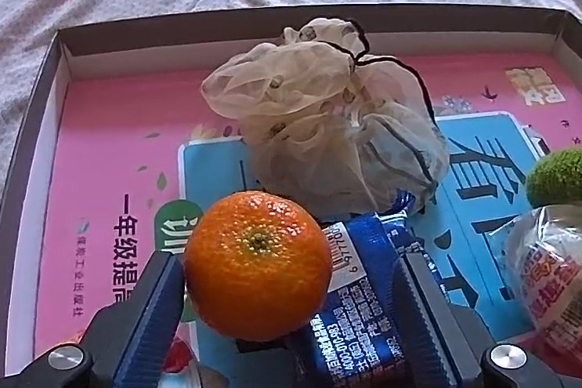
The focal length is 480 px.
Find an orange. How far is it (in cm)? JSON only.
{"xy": [258, 256], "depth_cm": 11.6}
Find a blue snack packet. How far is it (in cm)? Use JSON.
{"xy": [349, 355], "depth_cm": 12.6}
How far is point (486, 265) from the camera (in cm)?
17.5
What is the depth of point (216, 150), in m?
0.208
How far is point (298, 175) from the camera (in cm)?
17.4
